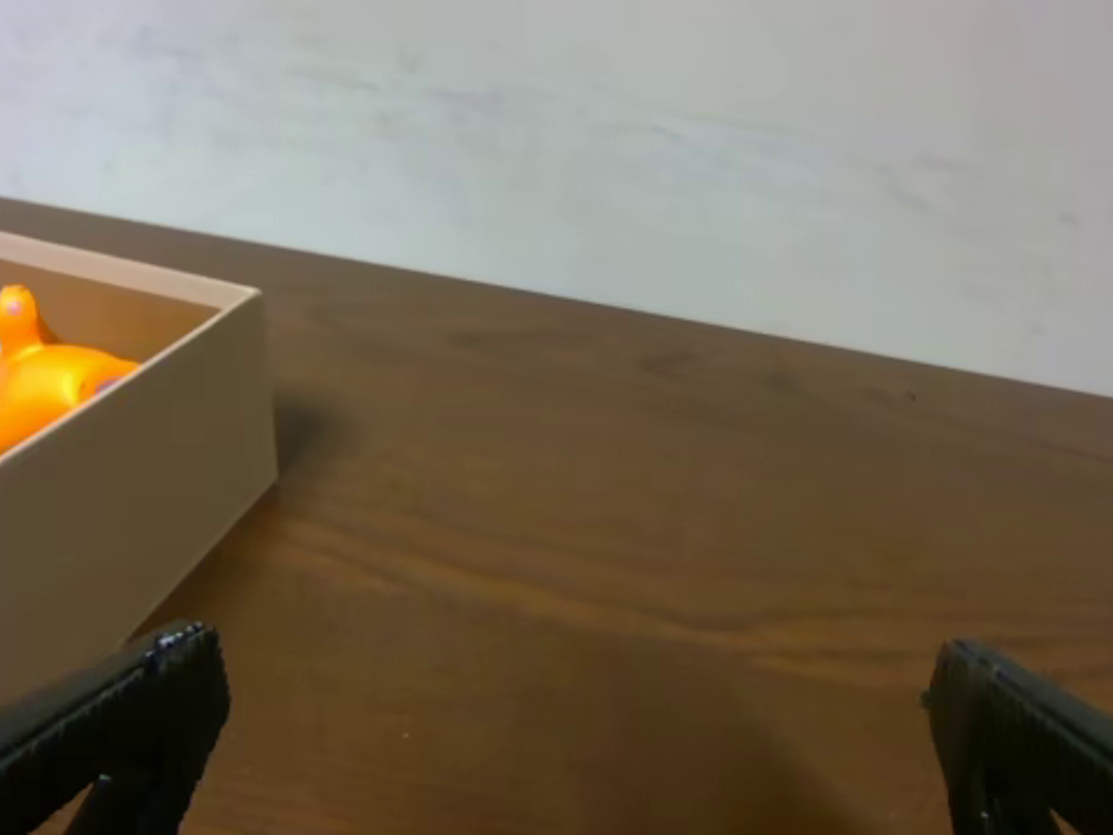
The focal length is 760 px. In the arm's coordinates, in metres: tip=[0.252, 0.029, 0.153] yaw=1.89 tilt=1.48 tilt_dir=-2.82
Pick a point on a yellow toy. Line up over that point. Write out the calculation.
Yellow toy: at (24, 397)
Going straight down, the gripper lands: below the image
Offset right in the image ~ -0.192 m
Offset up in the image ~ 0.166 m
Image right, in the arm's axes = (cos(yaw), sin(yaw)) = (cos(1.89), sin(1.89)) = (-0.314, 0.949)
Image up, in the arm's axes = (-sin(yaw), cos(yaw)) = (-0.949, -0.314)
Move = offset right * image right + offset up * image up = -0.192 * (-0.314, 0.949) + 0.166 * (-0.949, -0.314) = (-0.097, -0.234) m
Target = tip + move = (0.252, 0.029) + (-0.097, -0.234) = (0.155, -0.205) m
Length of the move = sqrt((-0.097)**2 + (-0.234)**2) = 0.253 m
Lined up already (within 0.02 m)? 0.253 >= 0.02, so no
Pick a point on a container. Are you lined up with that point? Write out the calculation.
Container: at (91, 534)
Going straight down, the gripper lands: below the image
Offset right in the image ~ -0.160 m
Offset up in the image ~ 0.136 m
Image right, in the arm's axes = (cos(yaw), sin(yaw)) = (cos(1.89), sin(1.89)) = (-0.314, 0.949)
Image up, in the arm's axes = (-sin(yaw), cos(yaw)) = (-0.949, -0.314)
Move = offset right * image right + offset up * image up = -0.160 * (-0.314, 0.949) + 0.136 * (-0.949, -0.314) = (-0.079, -0.195) m
Target = tip + move = (0.252, 0.029) + (-0.079, -0.195) = (0.173, -0.166) m
Length of the move = sqrt((-0.079)**2 + (-0.195)**2) = 0.210 m
Lined up (within 0.02 m)? 0.210 >= 0.02, so no
